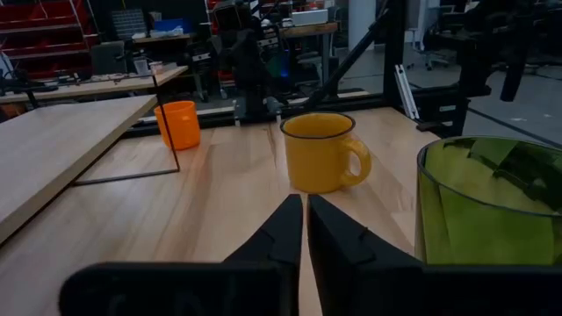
Suppose a fan blew on the green tumbler from the side that faces away from the centre of the picture. Which way would it get pushed, left or right? -> left
To push the green tumbler off the nearer of the photo's left and right edges, which side of it do I poke, left or right? -> left
Suppose both were swapped for identical balls at the same spots. Which ball would appear larger, the green tumbler or the handle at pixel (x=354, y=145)? -> the green tumbler
If I tell the robot to shift its gripper rightward in the camera frame, will that help it reach the mug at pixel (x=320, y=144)? -> yes
